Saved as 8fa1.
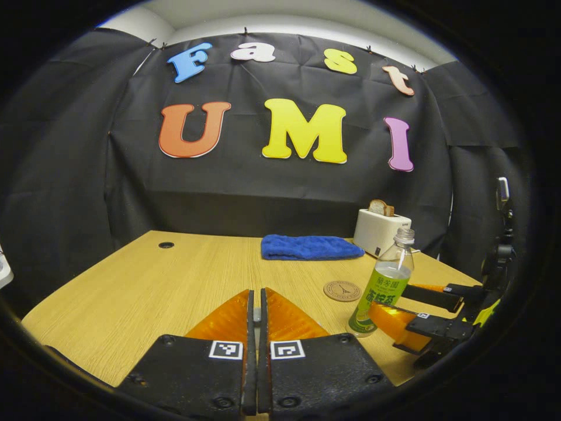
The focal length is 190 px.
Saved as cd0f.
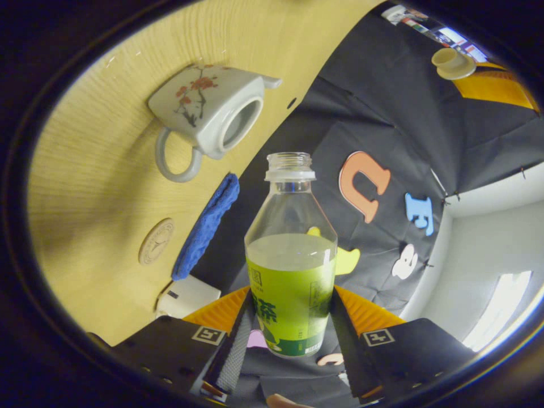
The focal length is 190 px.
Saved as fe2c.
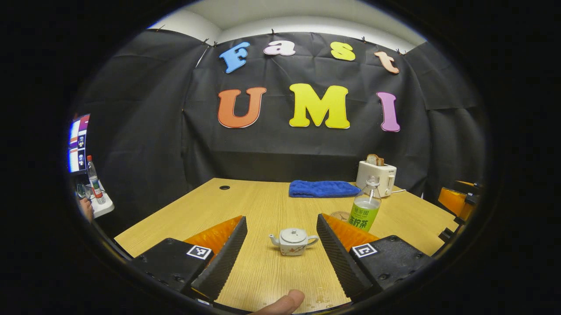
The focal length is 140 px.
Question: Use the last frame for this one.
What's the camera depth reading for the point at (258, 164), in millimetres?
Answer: Around 752 mm.

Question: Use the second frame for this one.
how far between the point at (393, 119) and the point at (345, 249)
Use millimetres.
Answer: Around 875 mm.

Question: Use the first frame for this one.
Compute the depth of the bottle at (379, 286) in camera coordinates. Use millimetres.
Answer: Around 195 mm.

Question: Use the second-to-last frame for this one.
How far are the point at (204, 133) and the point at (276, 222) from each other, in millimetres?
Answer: Around 71 mm.

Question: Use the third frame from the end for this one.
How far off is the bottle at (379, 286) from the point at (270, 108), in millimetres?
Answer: Around 745 mm.

